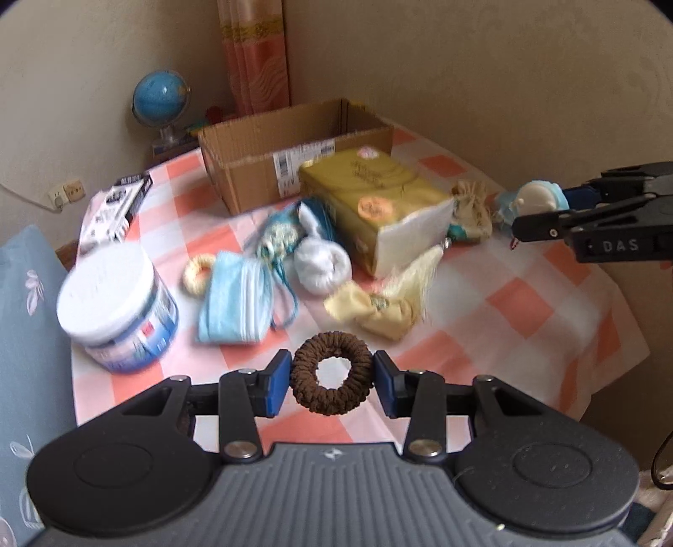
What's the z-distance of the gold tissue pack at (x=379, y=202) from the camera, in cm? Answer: 26.3 centimeters.
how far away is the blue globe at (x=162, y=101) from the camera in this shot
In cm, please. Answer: It's roughly 80.5 centimeters from the lens.
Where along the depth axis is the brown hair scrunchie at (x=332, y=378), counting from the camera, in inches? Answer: Estimated at 8.8 inches.
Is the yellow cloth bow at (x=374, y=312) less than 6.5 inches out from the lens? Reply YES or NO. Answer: NO
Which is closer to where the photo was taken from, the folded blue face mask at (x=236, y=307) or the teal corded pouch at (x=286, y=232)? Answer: The folded blue face mask is nearer the lens.
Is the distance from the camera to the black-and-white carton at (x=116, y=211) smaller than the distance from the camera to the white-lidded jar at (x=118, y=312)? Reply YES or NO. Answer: NO
